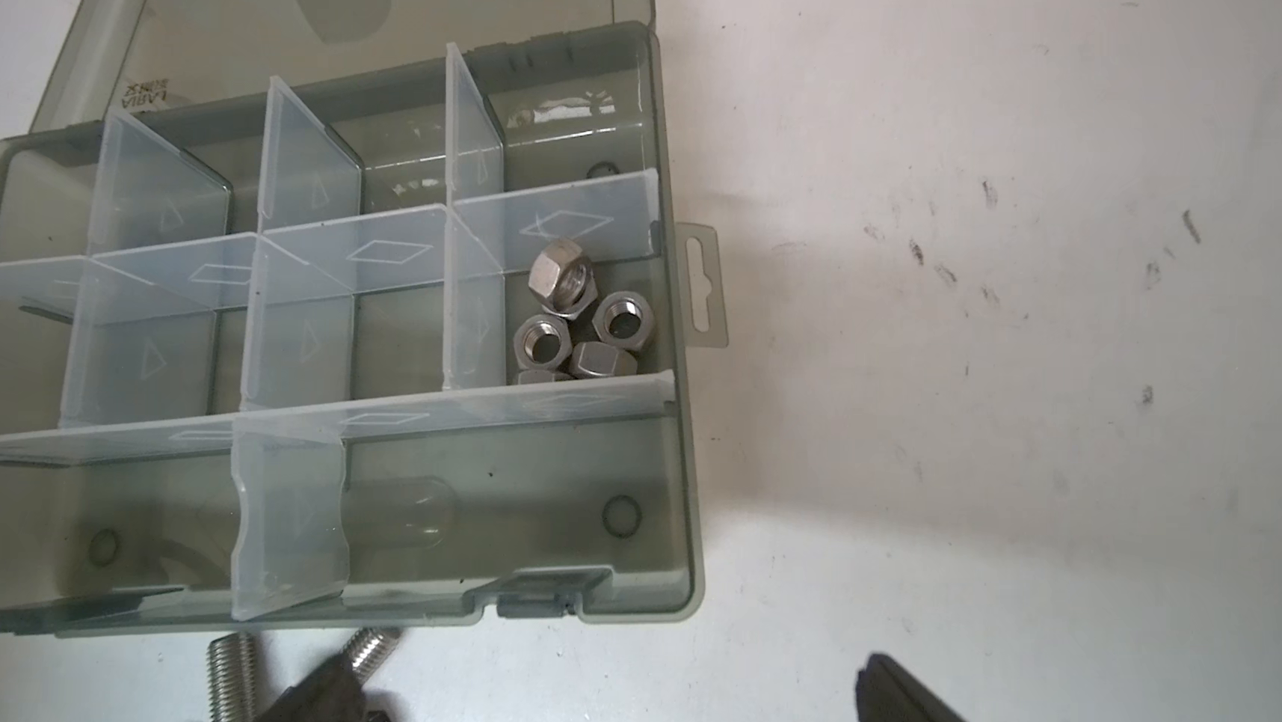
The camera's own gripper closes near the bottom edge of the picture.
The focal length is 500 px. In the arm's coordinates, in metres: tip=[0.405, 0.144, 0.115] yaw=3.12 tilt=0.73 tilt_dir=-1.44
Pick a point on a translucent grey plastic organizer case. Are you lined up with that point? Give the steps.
Translucent grey plastic organizer case: at (235, 426)
Going straight down, the gripper lands at: (636, 618)
Error right in the image ≈ -0.128 m
Error up in the image ≈ 0.060 m
Image right, in the arm's axes = (cos(yaw), sin(yaw)) = (cos(3.12), sin(3.12)) = (-1.000, 0.022)
Image up, in the arm's axes = (-sin(yaw), cos(yaw)) = (-0.022, -1.000)
Move = error right · image right + error up · image up = -0.128 · (-1.000, 0.022) + 0.060 · (-0.022, -1.000) = (0.127, -0.063) m
Target = tip + move = (0.405, 0.144) + (0.127, -0.063) = (0.532, 0.081) m
Length of the move = √(0.127² + (-0.063)²) = 0.142 m
Lined up (within 0.02 m)? 0.142 ≥ 0.02, so no
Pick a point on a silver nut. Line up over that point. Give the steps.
Silver nut: at (624, 323)
Going straight down, the gripper lands at: (636, 618)
Error right in the image ≈ -0.002 m
Error up in the image ≈ 0.109 m
Image right, in the arm's axes = (cos(yaw), sin(yaw)) = (cos(3.12), sin(3.12)) = (-1.000, 0.022)
Image up, in the arm's axes = (-sin(yaw), cos(yaw)) = (-0.022, -1.000)
Move = error right · image right + error up · image up = -0.002 · (-1.000, 0.022) + 0.109 · (-0.022, -1.000) = (0.000, -0.109) m
Target = tip + move = (0.405, 0.144) + (0.000, -0.109) = (0.405, 0.035) m
Length of the move = √(0.000² + (-0.109)²) = 0.109 m
Lined up already (within 0.02 m)? 0.109 ≥ 0.02, so no
